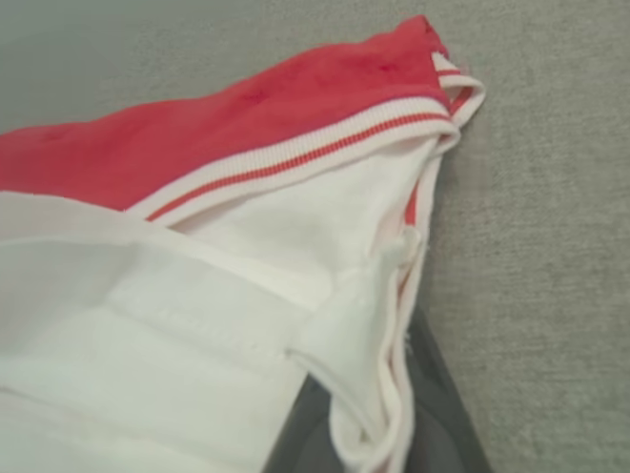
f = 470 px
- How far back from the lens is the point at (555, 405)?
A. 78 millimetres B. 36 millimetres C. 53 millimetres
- A
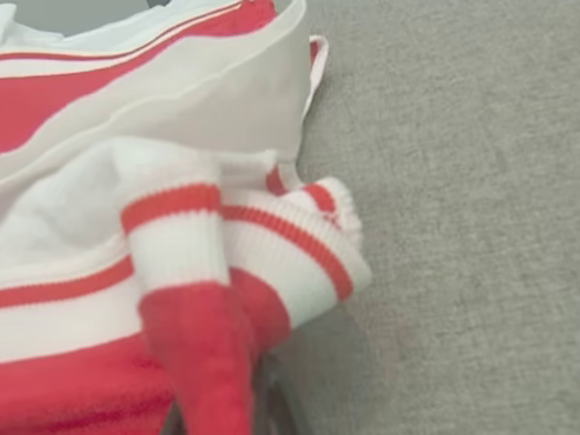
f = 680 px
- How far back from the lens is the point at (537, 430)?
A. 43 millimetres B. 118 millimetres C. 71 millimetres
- B
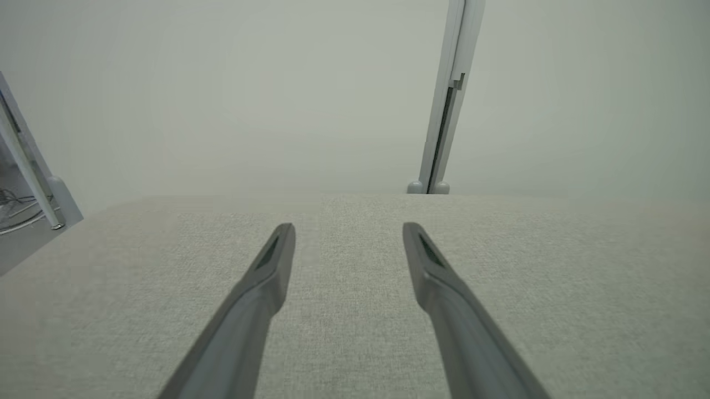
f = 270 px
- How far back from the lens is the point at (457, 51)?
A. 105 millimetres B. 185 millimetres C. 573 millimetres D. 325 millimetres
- C
